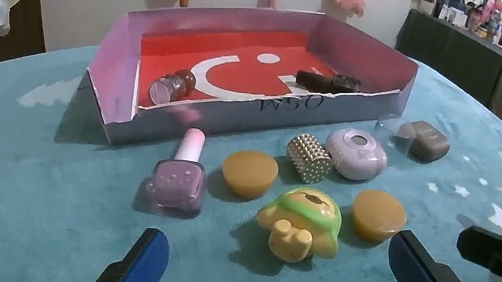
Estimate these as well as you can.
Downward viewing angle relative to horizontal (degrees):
36
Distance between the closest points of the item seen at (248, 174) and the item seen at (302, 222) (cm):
2.7
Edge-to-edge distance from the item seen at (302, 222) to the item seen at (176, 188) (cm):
3.7
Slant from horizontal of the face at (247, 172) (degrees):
4
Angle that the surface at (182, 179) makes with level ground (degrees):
4
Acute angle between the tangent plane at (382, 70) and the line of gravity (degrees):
1
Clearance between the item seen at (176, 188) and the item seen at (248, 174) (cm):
1.3
